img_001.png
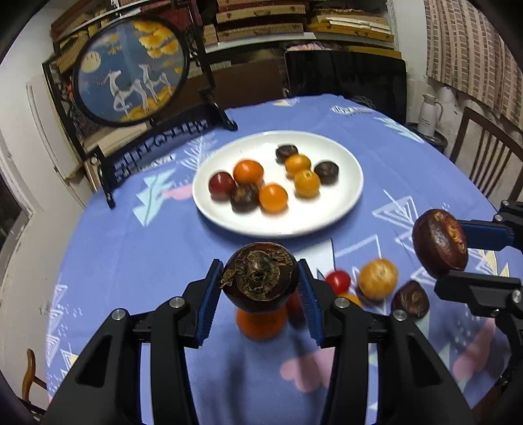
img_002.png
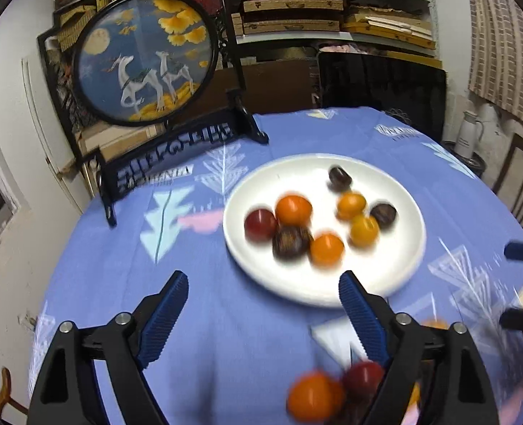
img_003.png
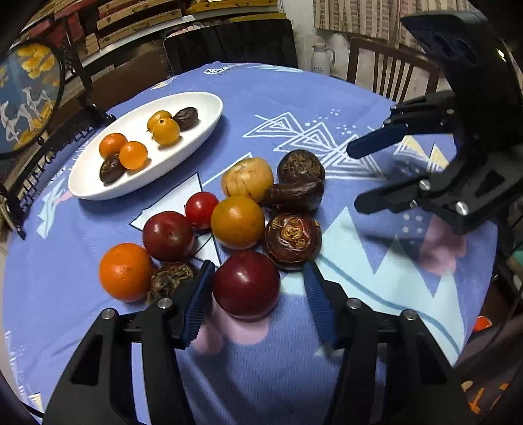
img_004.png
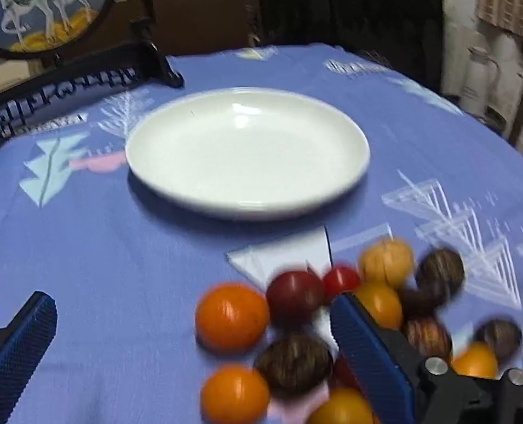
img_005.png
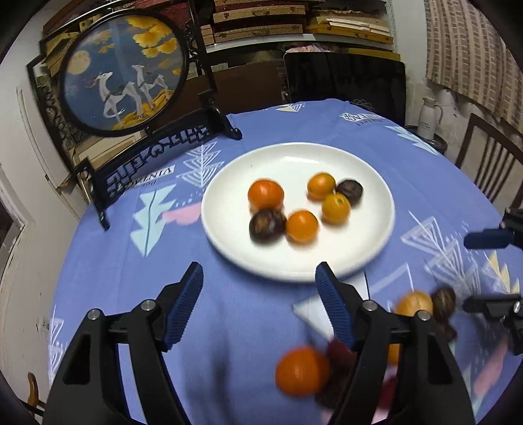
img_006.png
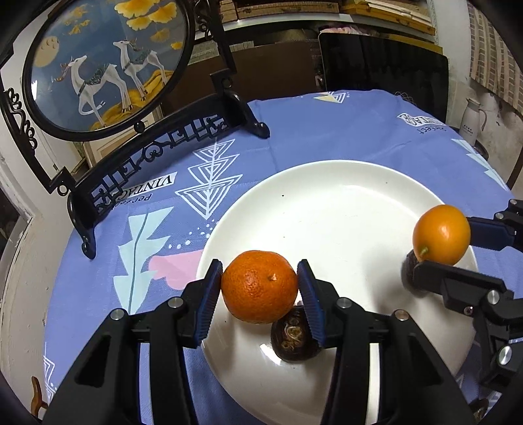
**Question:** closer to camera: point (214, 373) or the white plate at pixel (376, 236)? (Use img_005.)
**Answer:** Point (214, 373)

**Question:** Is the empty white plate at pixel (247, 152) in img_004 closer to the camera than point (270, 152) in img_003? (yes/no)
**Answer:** No

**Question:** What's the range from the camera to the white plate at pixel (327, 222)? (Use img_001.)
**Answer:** 20.6 cm

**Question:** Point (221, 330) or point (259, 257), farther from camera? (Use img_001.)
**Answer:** Point (221, 330)

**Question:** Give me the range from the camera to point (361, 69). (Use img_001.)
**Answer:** 95.4 cm

